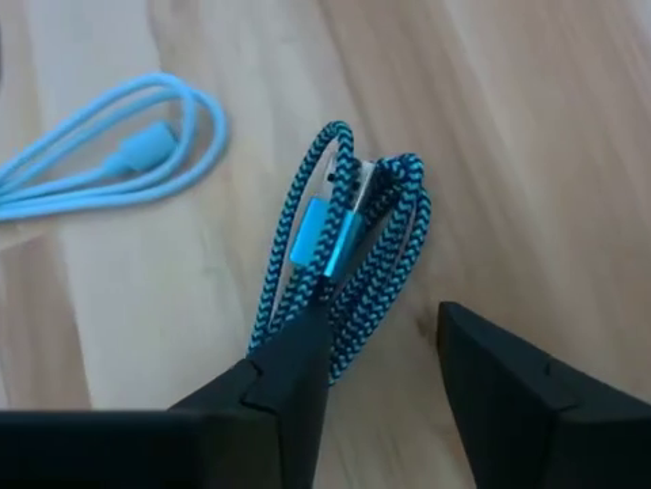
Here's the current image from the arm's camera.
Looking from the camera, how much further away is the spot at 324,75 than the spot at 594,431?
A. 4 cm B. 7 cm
B
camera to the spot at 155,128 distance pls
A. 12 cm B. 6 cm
A
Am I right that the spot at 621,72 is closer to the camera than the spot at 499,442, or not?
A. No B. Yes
A
